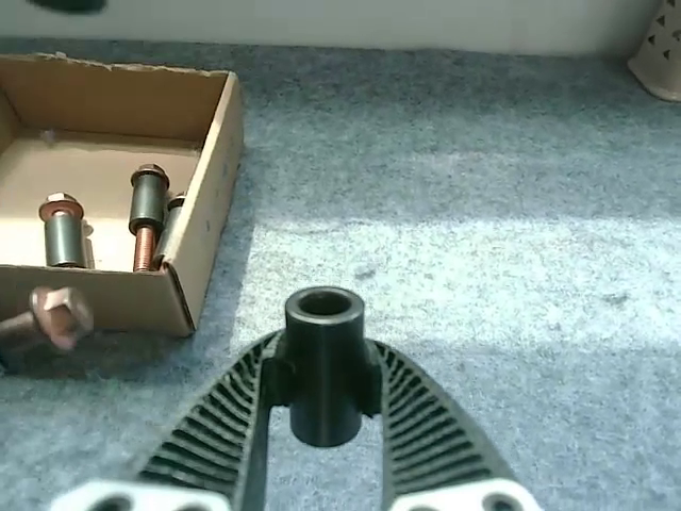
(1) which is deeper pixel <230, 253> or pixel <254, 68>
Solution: pixel <254, 68>
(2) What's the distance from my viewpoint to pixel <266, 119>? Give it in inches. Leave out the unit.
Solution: 13.8
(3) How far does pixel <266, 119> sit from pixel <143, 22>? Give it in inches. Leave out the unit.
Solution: 6.1
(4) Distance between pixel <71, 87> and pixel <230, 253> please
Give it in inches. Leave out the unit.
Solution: 5.9
